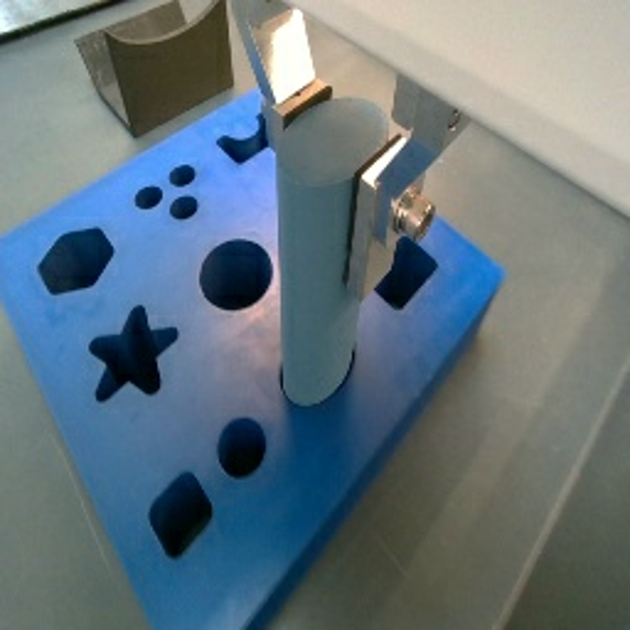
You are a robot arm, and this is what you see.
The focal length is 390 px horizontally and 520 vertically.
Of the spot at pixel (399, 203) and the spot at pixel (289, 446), the spot at pixel (289, 446) is lower.
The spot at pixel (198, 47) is 1.6 in above the table.
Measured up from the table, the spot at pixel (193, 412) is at 2.0 in.
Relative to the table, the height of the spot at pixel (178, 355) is 2.0 in.
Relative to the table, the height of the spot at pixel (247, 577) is 1.9 in.
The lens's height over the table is 8.6 in.
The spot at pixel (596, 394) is 0.0 in above the table.
